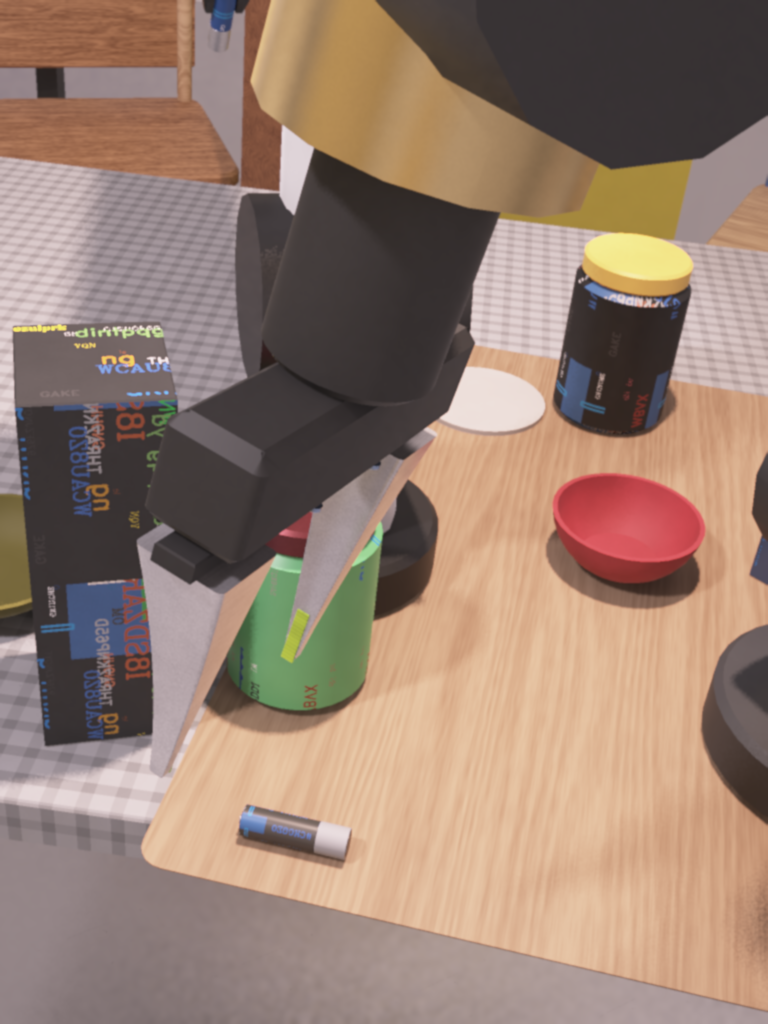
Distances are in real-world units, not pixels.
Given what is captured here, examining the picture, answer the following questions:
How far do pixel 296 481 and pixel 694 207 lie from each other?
3.457 metres

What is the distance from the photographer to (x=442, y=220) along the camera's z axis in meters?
0.292

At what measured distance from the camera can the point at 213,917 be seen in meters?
1.489

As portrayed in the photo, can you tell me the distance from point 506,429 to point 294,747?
343mm

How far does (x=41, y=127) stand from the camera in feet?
7.485

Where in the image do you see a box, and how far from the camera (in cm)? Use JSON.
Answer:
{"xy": [90, 516], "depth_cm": 55.1}

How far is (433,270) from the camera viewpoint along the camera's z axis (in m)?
0.299

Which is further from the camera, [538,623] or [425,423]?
[538,623]

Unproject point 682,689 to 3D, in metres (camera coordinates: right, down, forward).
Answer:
(0.163, 0.097, 0.696)

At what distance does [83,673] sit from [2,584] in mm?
138

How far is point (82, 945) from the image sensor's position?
1443 mm

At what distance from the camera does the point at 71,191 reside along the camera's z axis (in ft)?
3.926

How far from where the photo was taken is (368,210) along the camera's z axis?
0.955 feet

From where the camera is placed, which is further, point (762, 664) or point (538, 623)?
point (538, 623)

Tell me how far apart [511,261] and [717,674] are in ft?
1.923

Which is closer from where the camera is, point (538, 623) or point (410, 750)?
point (410, 750)

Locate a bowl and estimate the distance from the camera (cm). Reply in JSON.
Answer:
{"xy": [626, 526], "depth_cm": 80.7}

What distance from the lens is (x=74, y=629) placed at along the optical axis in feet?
1.916

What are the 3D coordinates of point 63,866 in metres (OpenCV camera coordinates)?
(-0.384, 0.425, 1.530)
